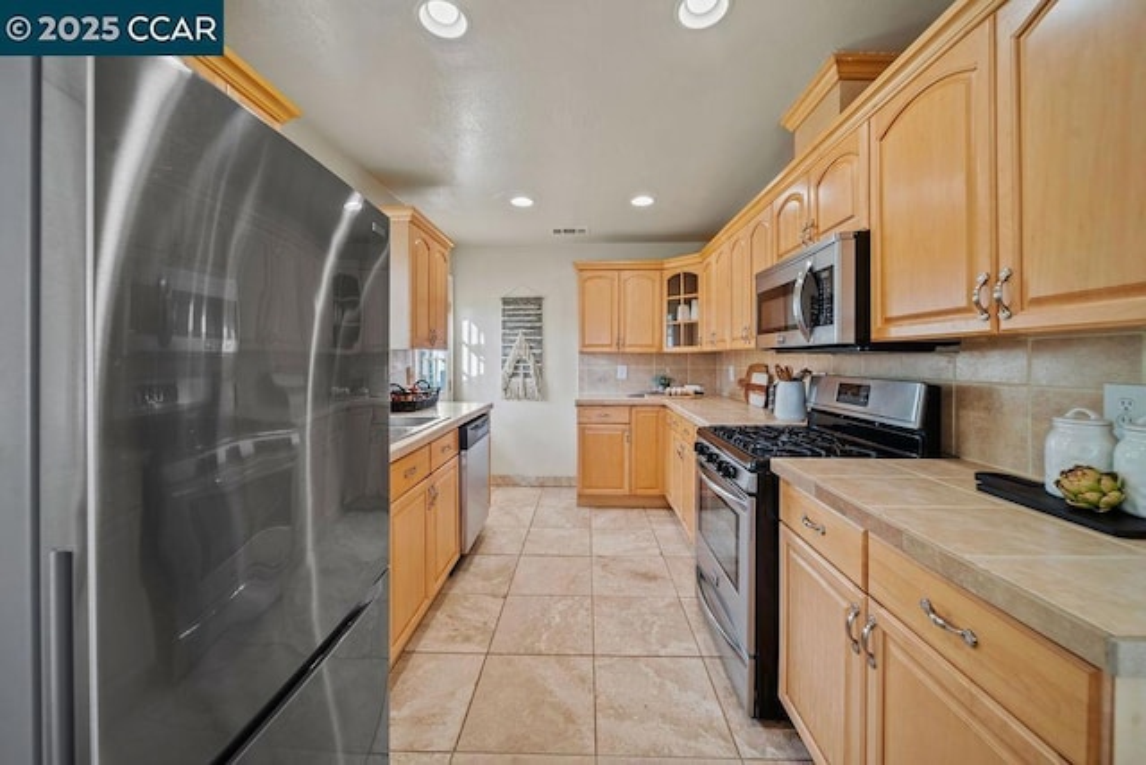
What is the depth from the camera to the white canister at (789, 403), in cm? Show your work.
Edges: (789, 380), (789, 422)
Physical size across the view ≈ 24.0 cm
Size in pixels = 422 − 380 = 42 px
Focal length ≈ 460 px
Depth = focal length × physical size / size in pixels = 460 × 24.0 / 42 = 262.9 cm
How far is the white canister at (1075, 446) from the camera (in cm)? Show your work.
Edges: (1062, 414), (1062, 497)
Physical size across the view ≈ 18.7 cm
Size in pixels = 497 − 414 = 83 px
Depth = focal length × physical size / size in pixels = 460 × 18.7 / 83 = 103.6 cm
